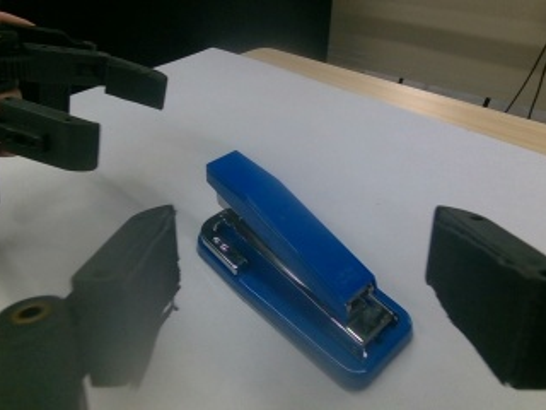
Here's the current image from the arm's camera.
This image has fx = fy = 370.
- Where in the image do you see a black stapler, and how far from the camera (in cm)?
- I can't find the black stapler in this picture.
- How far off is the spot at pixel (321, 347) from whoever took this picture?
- Looking through the camera, the spot at pixel (321, 347) is about 17.4 cm away.
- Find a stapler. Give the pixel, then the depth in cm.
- (284, 231), 18.1 cm
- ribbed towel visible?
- No
